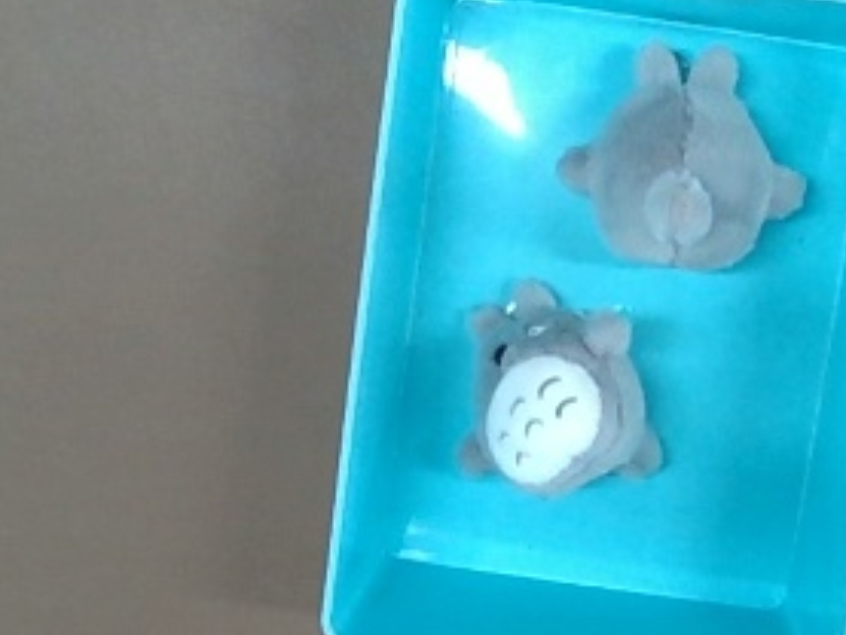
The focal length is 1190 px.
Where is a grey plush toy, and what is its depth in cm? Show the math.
Pixel: (679, 175)
Endpoints: (633, 96), (743, 254)
Size in pixels = sqrt((743 - 633)^2 + (254 - 96)^2) = 193 px
Physical size ≈ 9.1 cm
Distance from the camera = focal length * physical size / size in pixels = 1190 * 9.1 / 193 = 56.1 cm
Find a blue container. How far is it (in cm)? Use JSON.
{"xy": [707, 578], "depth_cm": 63.9}
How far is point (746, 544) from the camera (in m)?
0.636
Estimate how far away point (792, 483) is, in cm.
63.2
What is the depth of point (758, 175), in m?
0.552
